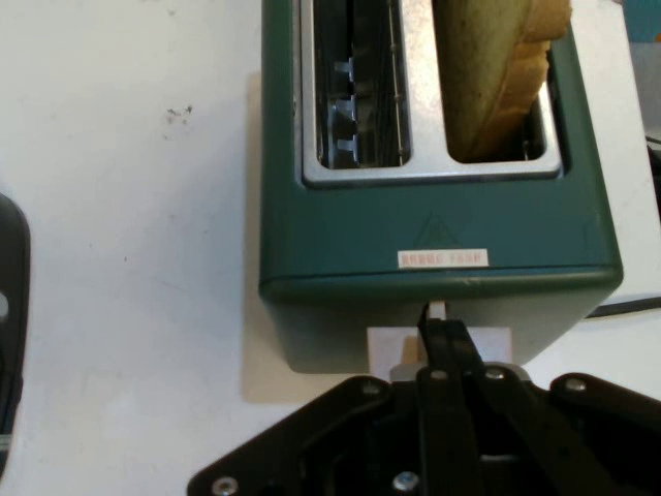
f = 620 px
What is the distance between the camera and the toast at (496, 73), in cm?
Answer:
23.3 centimetres
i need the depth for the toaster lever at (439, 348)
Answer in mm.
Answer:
154 millimetres
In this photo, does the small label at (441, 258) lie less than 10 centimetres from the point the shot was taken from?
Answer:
no
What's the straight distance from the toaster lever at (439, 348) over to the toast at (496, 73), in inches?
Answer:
4.9 inches
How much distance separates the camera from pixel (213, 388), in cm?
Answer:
36.0 centimetres
